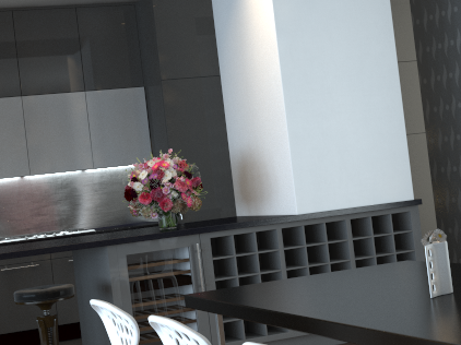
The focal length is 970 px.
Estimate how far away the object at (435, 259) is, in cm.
350.3
